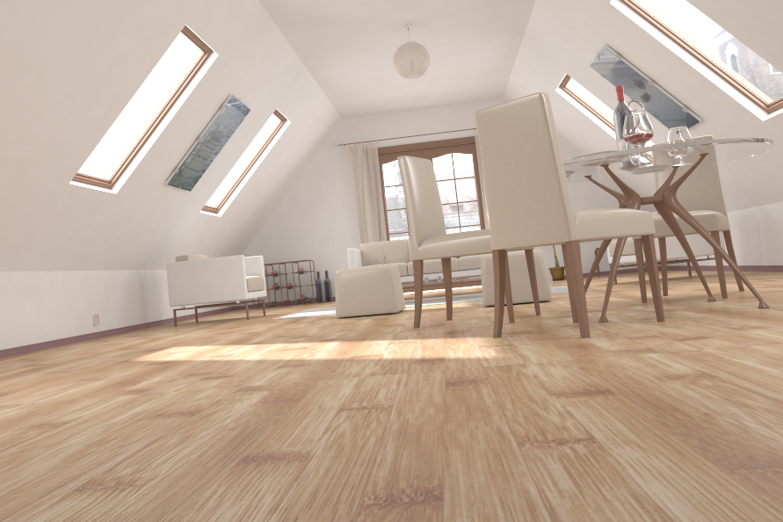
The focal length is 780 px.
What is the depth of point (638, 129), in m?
3.589
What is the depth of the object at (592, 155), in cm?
376.0
